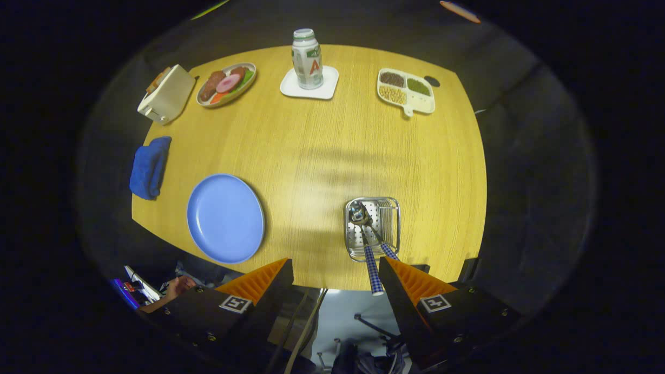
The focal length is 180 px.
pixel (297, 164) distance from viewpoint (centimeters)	33.7
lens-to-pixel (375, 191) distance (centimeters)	32.3
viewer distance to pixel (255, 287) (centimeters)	8.5
